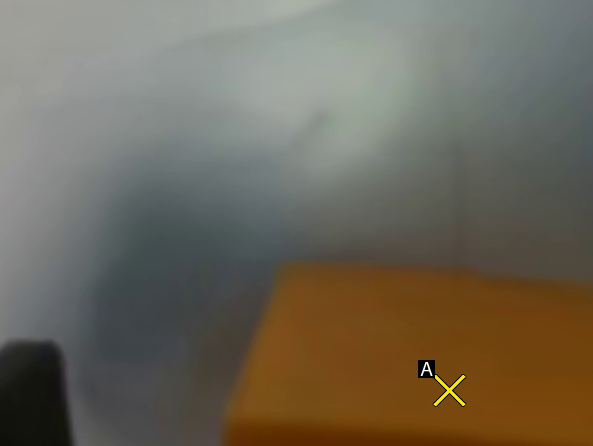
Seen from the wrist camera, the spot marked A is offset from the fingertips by 0.3 centimeters to the right.
